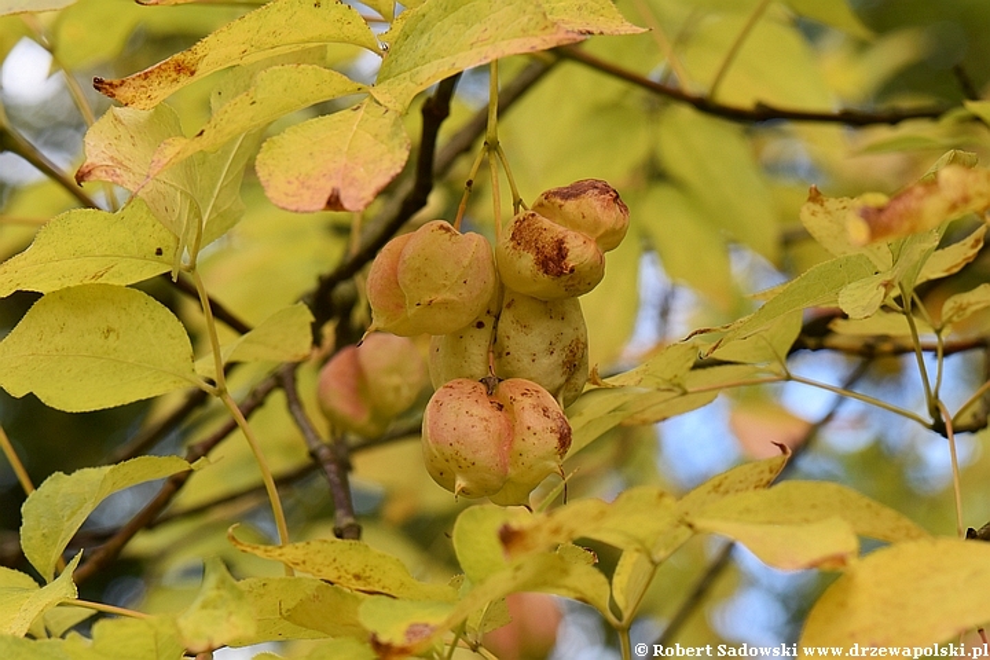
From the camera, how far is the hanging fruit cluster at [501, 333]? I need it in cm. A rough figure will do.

36

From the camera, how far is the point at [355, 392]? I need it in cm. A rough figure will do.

53

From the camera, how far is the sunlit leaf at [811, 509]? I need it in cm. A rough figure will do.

30

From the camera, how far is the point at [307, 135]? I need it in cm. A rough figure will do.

32

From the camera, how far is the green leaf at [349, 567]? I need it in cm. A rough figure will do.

33

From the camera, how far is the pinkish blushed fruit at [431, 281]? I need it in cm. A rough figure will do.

35

